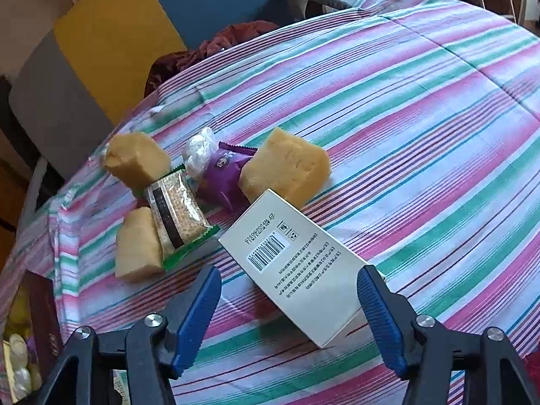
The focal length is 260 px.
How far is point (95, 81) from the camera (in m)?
0.642
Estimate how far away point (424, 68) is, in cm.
26.1
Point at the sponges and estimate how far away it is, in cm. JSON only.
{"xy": [286, 167], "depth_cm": 20.7}
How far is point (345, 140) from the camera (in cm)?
24.2
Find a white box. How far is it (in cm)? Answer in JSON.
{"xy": [301, 266], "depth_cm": 14.0}
